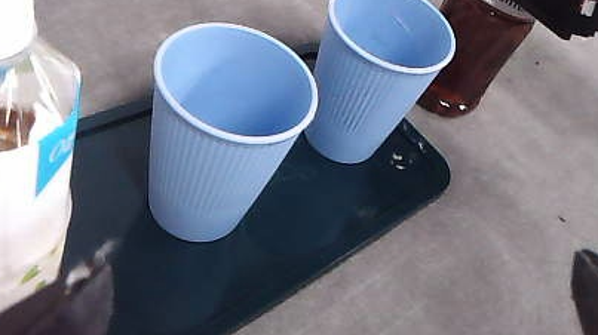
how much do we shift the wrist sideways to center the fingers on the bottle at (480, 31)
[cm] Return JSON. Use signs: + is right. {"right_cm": 9.9}
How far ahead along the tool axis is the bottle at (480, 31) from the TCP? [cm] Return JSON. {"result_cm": 38.0}
